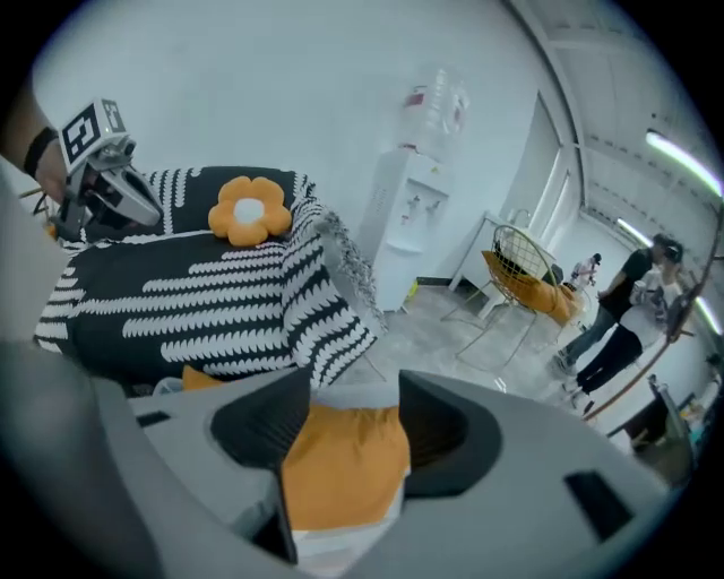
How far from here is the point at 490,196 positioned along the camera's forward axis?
3.780ft

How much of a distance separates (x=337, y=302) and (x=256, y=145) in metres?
0.805

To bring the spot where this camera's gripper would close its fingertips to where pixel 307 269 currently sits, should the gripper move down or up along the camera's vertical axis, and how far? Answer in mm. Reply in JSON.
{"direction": "up", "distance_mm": 90}

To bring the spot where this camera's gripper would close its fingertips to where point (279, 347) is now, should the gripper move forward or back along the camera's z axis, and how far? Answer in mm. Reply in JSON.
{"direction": "forward", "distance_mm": 237}

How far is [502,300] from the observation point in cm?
133.0

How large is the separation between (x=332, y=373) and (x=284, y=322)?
0.181 m

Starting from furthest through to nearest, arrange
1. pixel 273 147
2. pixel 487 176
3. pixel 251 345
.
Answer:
1. pixel 487 176
2. pixel 273 147
3. pixel 251 345

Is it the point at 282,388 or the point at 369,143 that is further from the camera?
the point at 369,143

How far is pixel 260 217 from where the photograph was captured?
594 mm

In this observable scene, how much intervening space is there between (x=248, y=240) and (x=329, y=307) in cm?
47.6

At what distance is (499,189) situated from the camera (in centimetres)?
113.2

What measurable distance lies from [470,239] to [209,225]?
1.855 m

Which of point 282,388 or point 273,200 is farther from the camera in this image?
point 273,200

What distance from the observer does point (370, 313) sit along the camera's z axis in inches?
14.45

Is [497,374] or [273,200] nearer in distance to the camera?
[273,200]

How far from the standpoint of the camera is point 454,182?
0.665 meters

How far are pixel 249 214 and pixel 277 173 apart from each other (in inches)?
9.08

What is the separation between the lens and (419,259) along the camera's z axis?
903mm

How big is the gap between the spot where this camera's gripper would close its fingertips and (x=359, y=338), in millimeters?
293

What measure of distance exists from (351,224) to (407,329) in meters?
0.744

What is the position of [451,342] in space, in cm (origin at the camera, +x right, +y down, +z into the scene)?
(67.0, 37.6, 107.3)

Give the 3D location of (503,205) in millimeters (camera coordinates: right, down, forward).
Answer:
(1447, -807, 1268)

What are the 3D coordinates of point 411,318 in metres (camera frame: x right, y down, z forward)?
(0.392, 0.213, 1.163)

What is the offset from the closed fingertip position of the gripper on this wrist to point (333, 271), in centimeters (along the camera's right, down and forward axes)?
(-3.1, -8.1, 18.8)

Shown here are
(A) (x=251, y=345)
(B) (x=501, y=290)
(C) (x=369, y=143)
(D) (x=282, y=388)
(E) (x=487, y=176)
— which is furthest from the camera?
(E) (x=487, y=176)

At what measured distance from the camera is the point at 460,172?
95.0 cm

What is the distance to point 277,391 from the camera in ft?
0.209
